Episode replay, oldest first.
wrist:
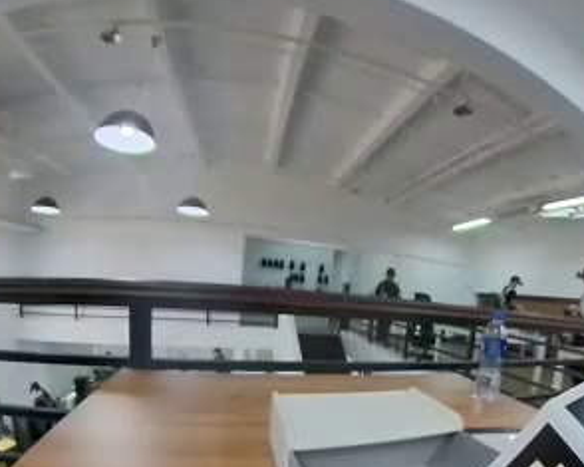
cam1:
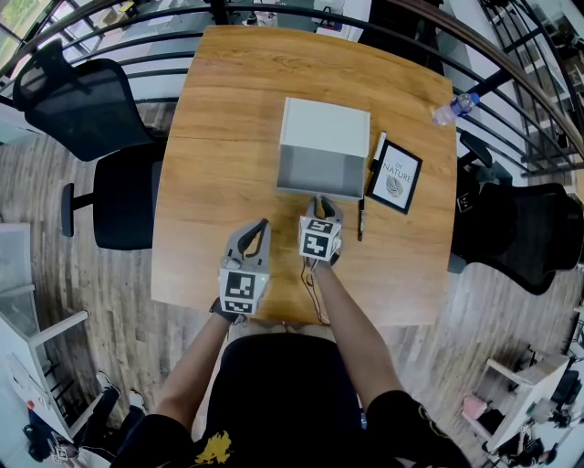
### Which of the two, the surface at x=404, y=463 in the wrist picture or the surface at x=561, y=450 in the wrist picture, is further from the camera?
Looks like the surface at x=404, y=463 in the wrist picture.

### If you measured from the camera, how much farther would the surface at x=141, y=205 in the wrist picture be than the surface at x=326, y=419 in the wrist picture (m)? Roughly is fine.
About 5.7 meters further away.

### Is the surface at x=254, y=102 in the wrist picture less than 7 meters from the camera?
Yes.

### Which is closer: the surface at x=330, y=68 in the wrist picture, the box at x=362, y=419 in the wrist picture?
It looks like the box at x=362, y=419 in the wrist picture is nearer.

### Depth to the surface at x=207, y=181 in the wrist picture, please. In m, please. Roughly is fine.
6.2 meters or so.

